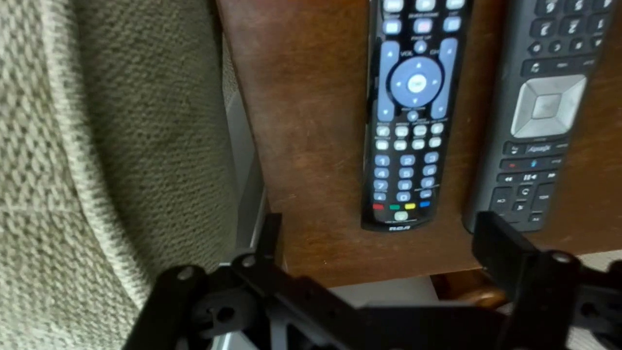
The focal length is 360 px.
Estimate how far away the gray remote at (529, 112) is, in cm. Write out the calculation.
Real size ≈ 4.5 cm
Edge pixels: (492, 104), (574, 122)
Size in pixels = √((574 − 492)² + (122 − 104)²) = 84 px
Depth = focal length × real size / size in pixels = 360 × 4.5 / 84 = 19.3 cm
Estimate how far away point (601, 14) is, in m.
0.164
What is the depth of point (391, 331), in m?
0.077
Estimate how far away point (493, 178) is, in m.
0.214
